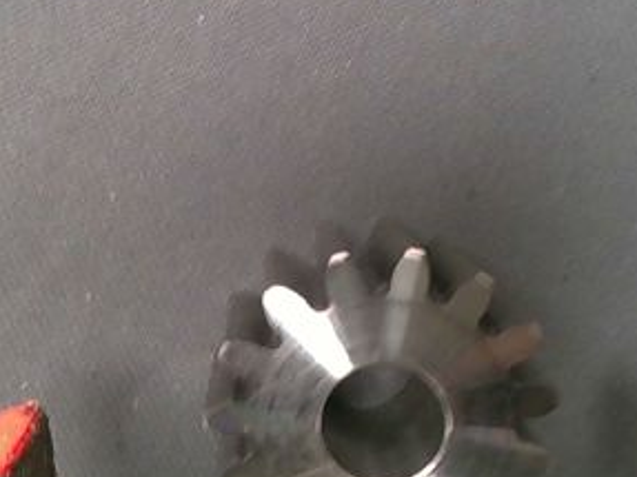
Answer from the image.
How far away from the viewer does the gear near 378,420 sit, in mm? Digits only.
112

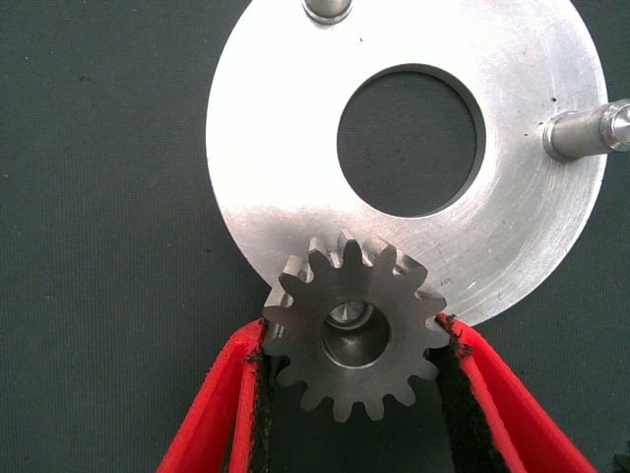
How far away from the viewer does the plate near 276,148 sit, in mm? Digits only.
126

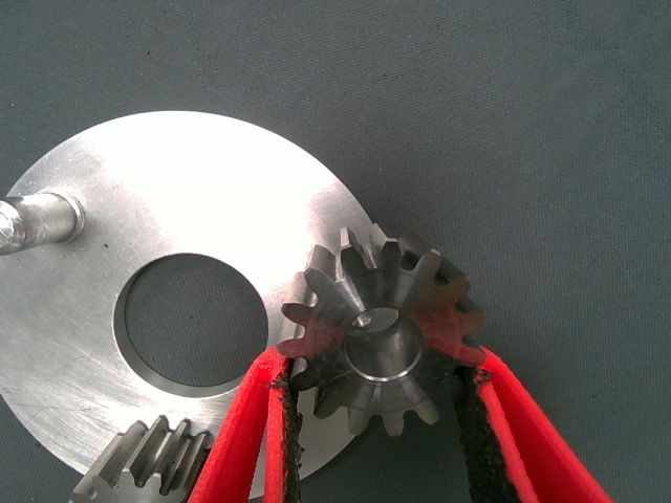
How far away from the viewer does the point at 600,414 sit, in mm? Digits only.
156

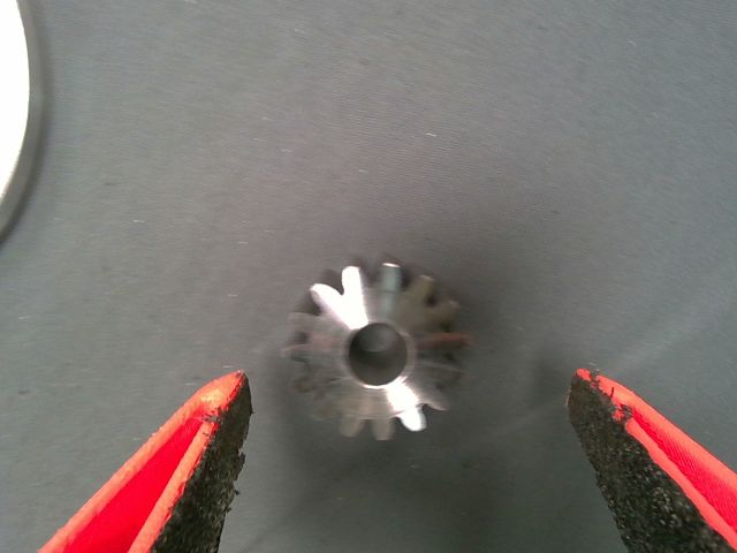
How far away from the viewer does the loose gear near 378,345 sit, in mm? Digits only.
111

